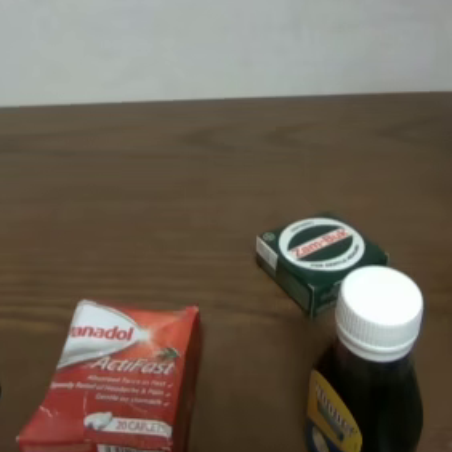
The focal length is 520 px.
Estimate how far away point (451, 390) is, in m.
0.278
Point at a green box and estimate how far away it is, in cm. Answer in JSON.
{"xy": [318, 258], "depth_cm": 33.6}
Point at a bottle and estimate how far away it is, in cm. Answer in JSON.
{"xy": [369, 366], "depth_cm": 18.8}
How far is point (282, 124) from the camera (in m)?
0.563
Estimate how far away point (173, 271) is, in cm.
37.0
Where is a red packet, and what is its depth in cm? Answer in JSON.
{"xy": [113, 383], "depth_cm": 24.5}
